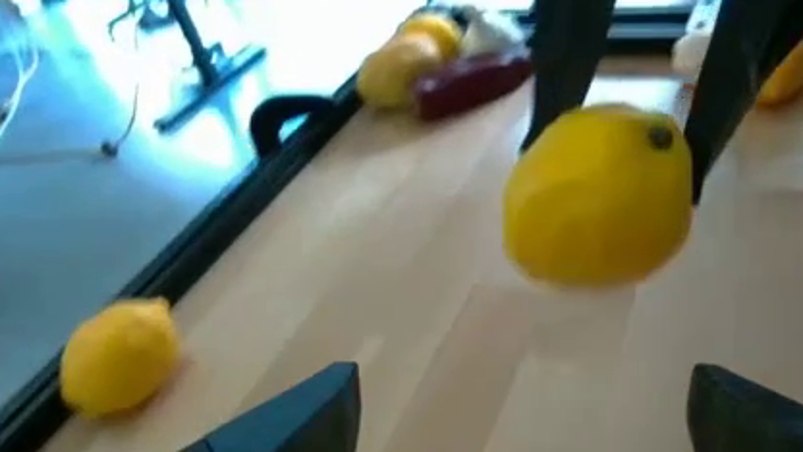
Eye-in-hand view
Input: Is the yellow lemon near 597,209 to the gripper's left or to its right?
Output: right
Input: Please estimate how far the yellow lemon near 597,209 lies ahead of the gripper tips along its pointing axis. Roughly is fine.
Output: approximately 5 centimetres
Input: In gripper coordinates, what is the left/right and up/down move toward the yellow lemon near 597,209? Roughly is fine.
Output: 2 centimetres right, 2 centimetres up
